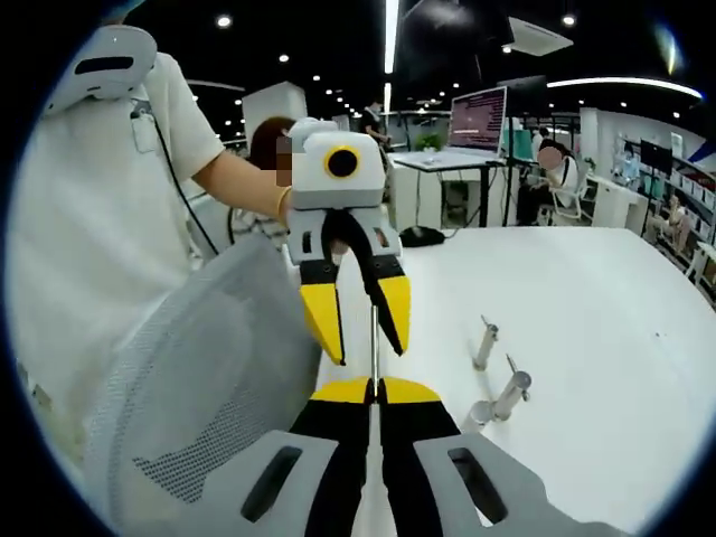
Prompt: Which one's nearer, the point at (545, 317) or the point at (530, 357)? Return JSON.
Response: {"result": "point at (530, 357)"}

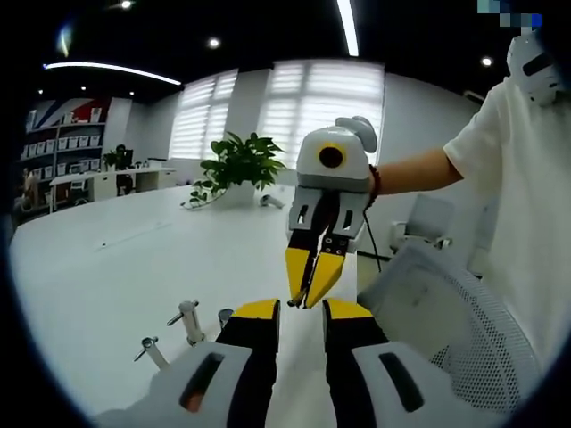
Prompt: Which one's nearer, the metal pins seen at (189, 319) or the point at (318, 58)? Return JSON.
Response: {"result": "metal pins seen at (189, 319)"}

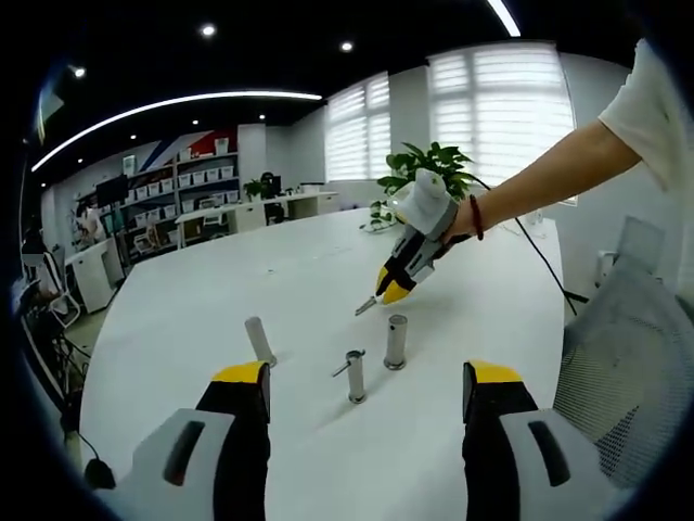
Prompt: Which one's nearer, the point at (368, 74) or the bare pin seen at (395, 341)? Return JSON.
Response: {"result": "bare pin seen at (395, 341)"}

